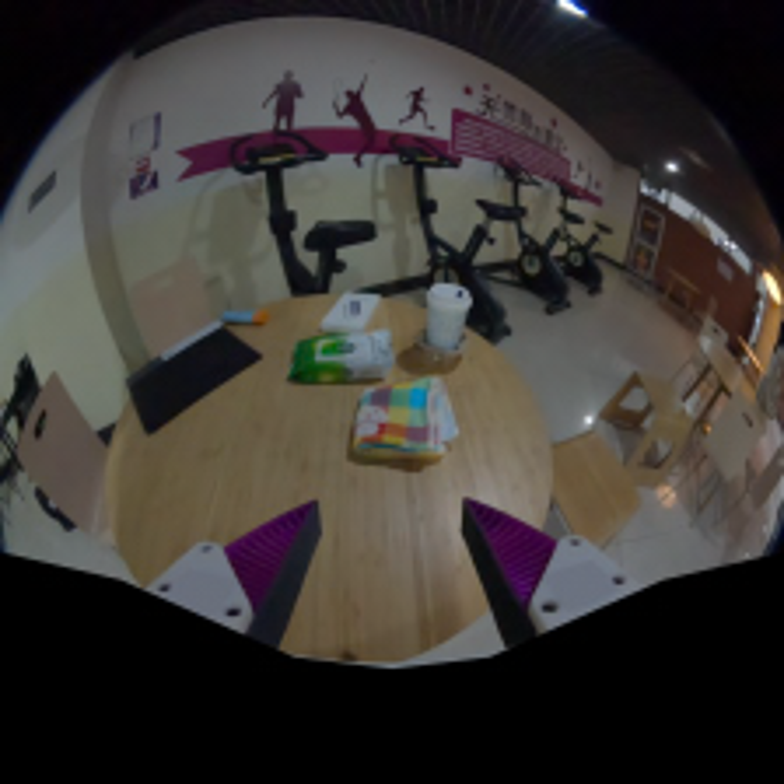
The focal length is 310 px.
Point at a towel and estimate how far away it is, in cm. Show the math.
Position in the image: (414, 421)
Opposite edges: (358, 420), (453, 420)
Size in pixels = 453 - 358 = 95 px
Physical size ≈ 15.2 cm
Distance from the camera = focal length * physical size / size in pixels = 310 * 15.2 / 95 = 49.6 cm
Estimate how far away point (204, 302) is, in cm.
128.1
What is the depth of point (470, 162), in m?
2.279
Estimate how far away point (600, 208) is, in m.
4.296
